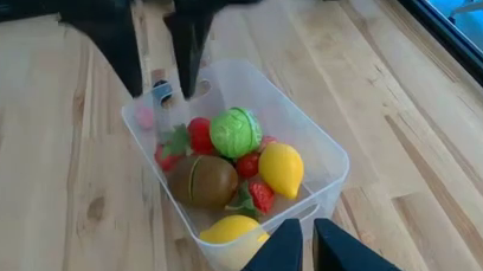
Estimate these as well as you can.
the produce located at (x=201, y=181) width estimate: 7 centimetres
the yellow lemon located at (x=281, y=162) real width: 4 centimetres
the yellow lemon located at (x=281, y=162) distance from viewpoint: 33 centimetres
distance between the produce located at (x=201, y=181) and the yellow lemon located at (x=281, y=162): 8 centimetres
